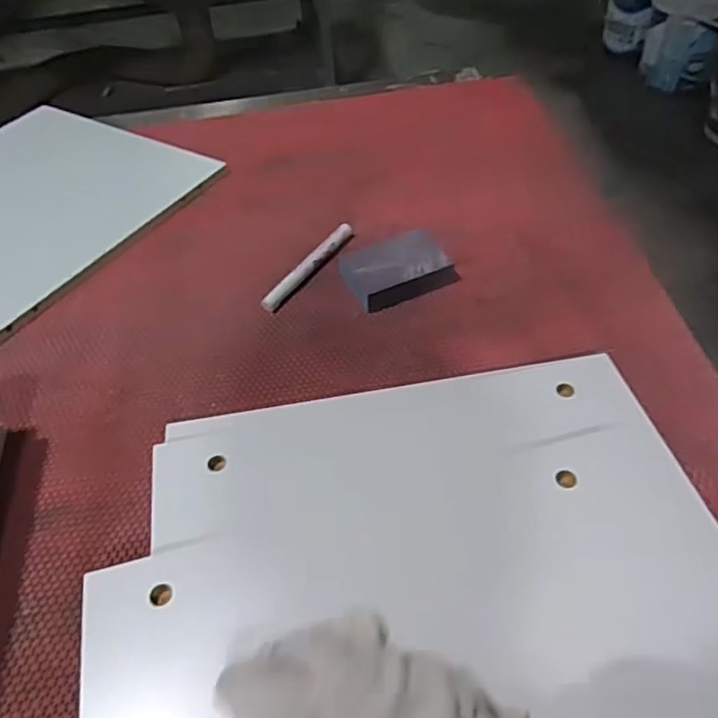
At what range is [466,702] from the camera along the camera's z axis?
307 mm

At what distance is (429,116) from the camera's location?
32.35 inches

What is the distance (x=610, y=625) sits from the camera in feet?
1.27

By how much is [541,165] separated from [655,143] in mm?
1584

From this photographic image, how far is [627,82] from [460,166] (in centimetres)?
187.1

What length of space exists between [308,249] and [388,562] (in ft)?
1.22

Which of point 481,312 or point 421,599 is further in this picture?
point 481,312

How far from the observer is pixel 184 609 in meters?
0.41

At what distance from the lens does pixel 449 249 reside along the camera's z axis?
26.87 inches

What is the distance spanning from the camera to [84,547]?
477 mm

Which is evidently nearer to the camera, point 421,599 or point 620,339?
point 421,599

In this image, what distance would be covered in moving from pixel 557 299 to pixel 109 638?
480 millimetres

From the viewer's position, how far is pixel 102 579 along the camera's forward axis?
410 millimetres

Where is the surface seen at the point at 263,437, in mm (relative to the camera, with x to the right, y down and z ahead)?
(-78, 65, 510)

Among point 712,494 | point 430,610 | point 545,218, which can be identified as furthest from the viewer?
point 545,218

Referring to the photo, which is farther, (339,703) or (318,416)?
(318,416)

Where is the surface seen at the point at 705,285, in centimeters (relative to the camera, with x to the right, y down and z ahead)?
(102.1, -21.8, 182.7)

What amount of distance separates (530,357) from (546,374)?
52mm

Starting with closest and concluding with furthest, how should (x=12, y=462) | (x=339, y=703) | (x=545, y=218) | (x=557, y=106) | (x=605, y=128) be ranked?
1. (x=339, y=703)
2. (x=12, y=462)
3. (x=545, y=218)
4. (x=557, y=106)
5. (x=605, y=128)

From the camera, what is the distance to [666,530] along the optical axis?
0.42m

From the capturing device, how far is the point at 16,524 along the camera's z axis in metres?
0.49

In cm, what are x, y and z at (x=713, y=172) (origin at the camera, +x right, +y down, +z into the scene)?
(110.6, -58.1, 193.6)
